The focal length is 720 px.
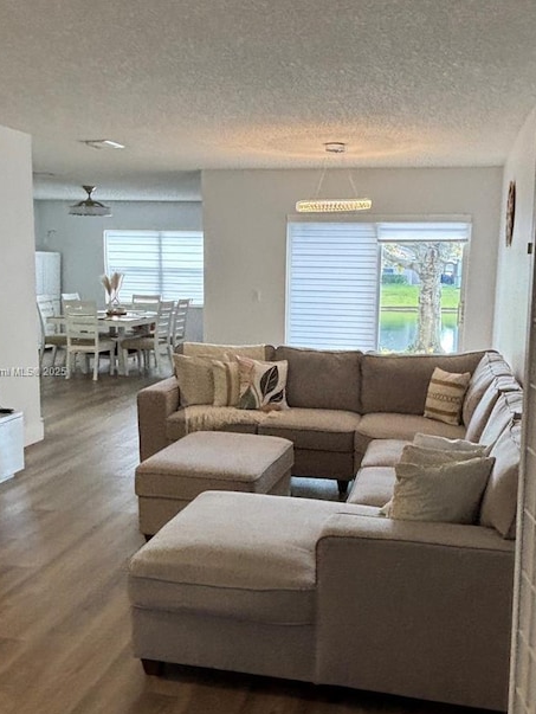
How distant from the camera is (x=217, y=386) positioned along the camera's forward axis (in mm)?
4819

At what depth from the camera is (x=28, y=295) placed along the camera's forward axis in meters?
5.51

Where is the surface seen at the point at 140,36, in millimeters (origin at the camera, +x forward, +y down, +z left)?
(2903, -1268, 504)

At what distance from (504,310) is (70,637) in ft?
13.0

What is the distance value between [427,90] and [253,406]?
2219 mm

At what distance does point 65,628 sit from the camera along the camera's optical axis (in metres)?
2.87

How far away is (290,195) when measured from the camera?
686cm

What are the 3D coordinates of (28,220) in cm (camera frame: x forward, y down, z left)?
(543, -101, 177)

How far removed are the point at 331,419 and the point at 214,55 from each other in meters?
2.36

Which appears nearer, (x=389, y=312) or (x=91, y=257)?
(x=389, y=312)

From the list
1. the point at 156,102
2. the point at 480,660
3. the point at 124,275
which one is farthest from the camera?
the point at 124,275

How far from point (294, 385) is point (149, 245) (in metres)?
6.72

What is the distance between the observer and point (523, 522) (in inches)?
63.4

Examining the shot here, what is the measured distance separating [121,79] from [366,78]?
120cm

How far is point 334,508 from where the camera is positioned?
9.48ft

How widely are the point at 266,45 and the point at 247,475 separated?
77.0 inches

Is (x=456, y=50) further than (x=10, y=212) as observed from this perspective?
No

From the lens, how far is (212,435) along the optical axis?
4.27 metres

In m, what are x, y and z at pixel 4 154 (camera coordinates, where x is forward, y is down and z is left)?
(5.07, -1.39, 1.81)

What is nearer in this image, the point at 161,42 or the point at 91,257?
the point at 161,42

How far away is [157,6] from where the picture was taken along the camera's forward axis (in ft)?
8.41

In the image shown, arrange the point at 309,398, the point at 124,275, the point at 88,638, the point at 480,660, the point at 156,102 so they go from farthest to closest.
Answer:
the point at 124,275 > the point at 309,398 > the point at 156,102 > the point at 88,638 > the point at 480,660

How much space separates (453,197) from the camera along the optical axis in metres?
6.53
